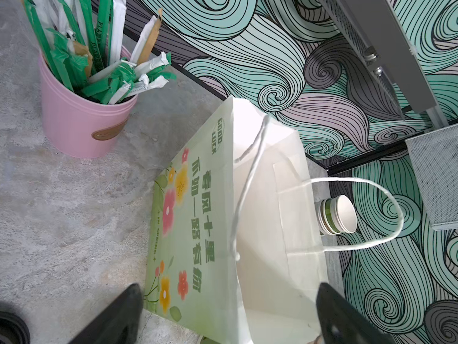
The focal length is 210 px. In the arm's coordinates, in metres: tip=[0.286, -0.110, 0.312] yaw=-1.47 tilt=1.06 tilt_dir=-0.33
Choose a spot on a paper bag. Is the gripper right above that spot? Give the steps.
Paper bag: at (237, 310)
Spot straight below the gripper: (107, 284)
Error right in the image ≈ 0.043 m
Error up in the image ≈ -0.012 m
Image right, in the arm's axes = (cos(yaw), sin(yaw)) = (cos(-1.47), sin(-1.47)) = (0.101, -0.995)
Image up, in the arm's axes = (-sin(yaw), cos(yaw)) = (0.995, 0.101)
Move = error right · image right + error up · image up = 0.043 · (0.101, -0.995) + (-0.012) · (0.995, 0.101) = (-0.008, -0.044) m
New position = tip + move = (0.286, -0.110) + (-0.008, -0.044) = (0.278, -0.154) m
Distance to move = √((-0.008)² + (-0.044)²) = 0.045 m
Lined up (within 0.02 m)? 0.045 ≥ 0.02, so no
